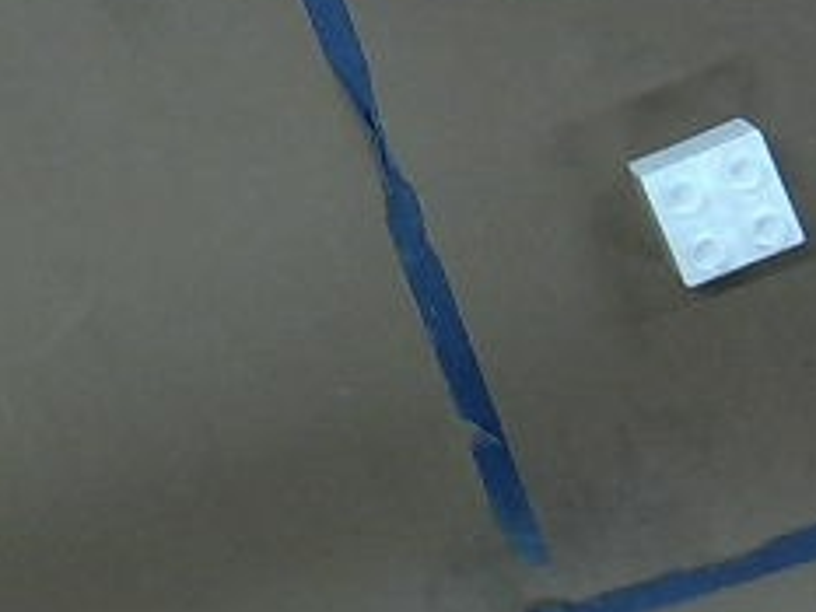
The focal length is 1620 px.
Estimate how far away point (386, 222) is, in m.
0.439
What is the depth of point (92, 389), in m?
0.454
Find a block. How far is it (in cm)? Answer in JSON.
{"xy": [712, 187], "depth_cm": 41.2}
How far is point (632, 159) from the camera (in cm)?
43.1
